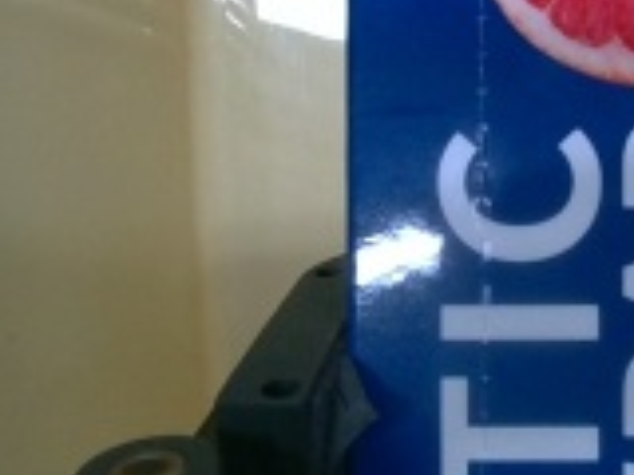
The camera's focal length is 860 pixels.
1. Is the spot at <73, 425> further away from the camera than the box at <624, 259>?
yes
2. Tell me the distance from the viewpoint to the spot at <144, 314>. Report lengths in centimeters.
23.3 centimeters
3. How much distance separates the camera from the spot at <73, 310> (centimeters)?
19.0 centimeters
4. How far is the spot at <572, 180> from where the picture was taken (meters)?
0.077 meters
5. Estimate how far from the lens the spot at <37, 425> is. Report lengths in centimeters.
17.2 centimeters
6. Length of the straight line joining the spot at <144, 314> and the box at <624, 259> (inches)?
6.8 inches
